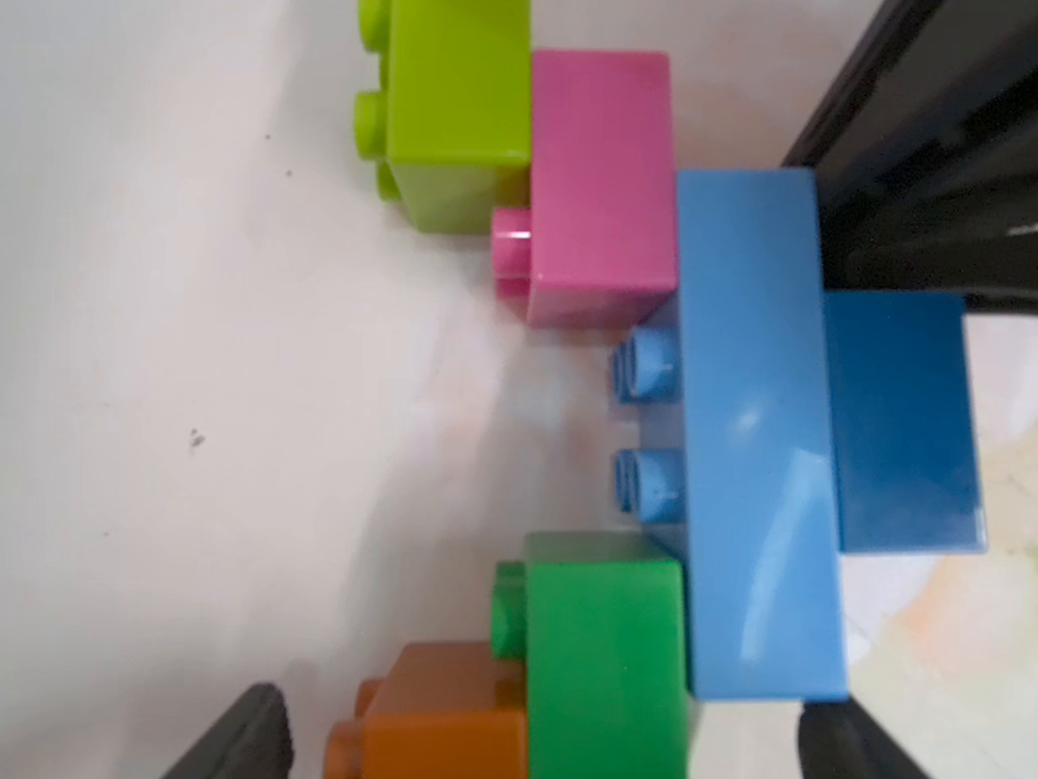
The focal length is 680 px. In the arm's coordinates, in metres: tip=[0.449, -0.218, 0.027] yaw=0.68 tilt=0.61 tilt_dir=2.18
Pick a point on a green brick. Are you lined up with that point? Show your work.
Green brick: at (604, 699)
Spot straight below the gripper: (551, 723)
Offset right in the picture ≈ 0.006 m
Offset up in the picture ≈ 0.006 m
Picture right, in the arm's axes = (cos(yaw), sin(yaw)) = (cos(0.68), sin(0.68)) = (0.778, 0.629)
Picture up, in the arm's axes = (-sin(yaw), cos(yaw)) = (-0.629, 0.778)
Move = offset right × picture right + offset up × picture up = 0.006 × (0.778, 0.629) + 0.006 × (-0.629, 0.778) = (0.001, 0.008) m
New position = tip + move = (0.449, -0.218) + (0.001, 0.008) = (0.450, -0.210) m
Length of the move = √(0.001² + 0.008²) = 0.008 m
Lined up (within 0.02 m)? 0.008 < 0.02, so yes
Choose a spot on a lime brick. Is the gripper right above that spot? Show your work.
Lime brick: at (457, 68)
Spot straight below the gripper: (551, 723)
Offset right in the picture ≈ -0.014 m
Offset up in the picture ≈ 0.088 m
Picture right, in the arm's axes = (cos(yaw), sin(yaw)) = (cos(0.68), sin(0.68)) = (0.778, 0.629)
Picture up, in the arm's axes = (-sin(yaw), cos(yaw)) = (-0.629, 0.778)
Move = offset right × picture right + offset up × picture up = -0.014 × (0.778, 0.629) + 0.088 × (-0.629, 0.778) = (-0.066, 0.060) m
New position = tip + move = (0.449, -0.218) + (-0.066, 0.060) = (0.383, -0.158) m
Length of the move = √((-0.066)² + 0.060²) = 0.089 m
Lined up (within 0.02 m)? 0.089 ≥ 0.02, so no
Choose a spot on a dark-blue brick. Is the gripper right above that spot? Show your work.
Dark-blue brick: at (902, 426)
Spot straight below the gripper: (551, 723)
Offset right in the picture ≈ 0.047 m
Offset up in the picture ≈ 0.038 m
Picture right, in the arm's axes = (cos(yaw), sin(yaw)) = (cos(0.68), sin(0.68)) = (0.778, 0.629)
Picture up, in the arm's axes = (-sin(yaw), cos(yaw)) = (-0.629, 0.778)
Move = offset right × picture right + offset up × picture up = 0.047 × (0.778, 0.629) + 0.038 × (-0.629, 0.778) = (0.013, 0.059) m
New position = tip + move = (0.449, -0.218) + (0.013, 0.059) = (0.462, -0.159) m
Length of the move = √(0.013² + 0.059²) = 0.060 m
Lined up (within 0.02 m)? 0.060 ≥ 0.02, so no
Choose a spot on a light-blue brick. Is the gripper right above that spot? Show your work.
Light-blue brick: at (755, 436)
Spot straight below the gripper: (551, 723)
Offset right in the picture ≈ 0.027 m
Offset up in the picture ≈ 0.037 m
Picture right, in the arm's axes = (cos(yaw), sin(yaw)) = (cos(0.68), sin(0.68)) = (0.778, 0.629)
Picture up, in the arm's axes = (-sin(yaw), cos(yaw)) = (-0.629, 0.778)
Move = offset right × picture right + offset up × picture up = 0.027 × (0.778, 0.629) + 0.037 × (-0.629, 0.778) = (-0.002, 0.046) m
New position = tip + move = (0.449, -0.218) + (-0.002, 0.046) = (0.447, -0.172) m
Length of the move = √((-0.002)² + 0.046²) = 0.046 m
Lined up (within 0.02 m)? 0.046 ≥ 0.02, so no
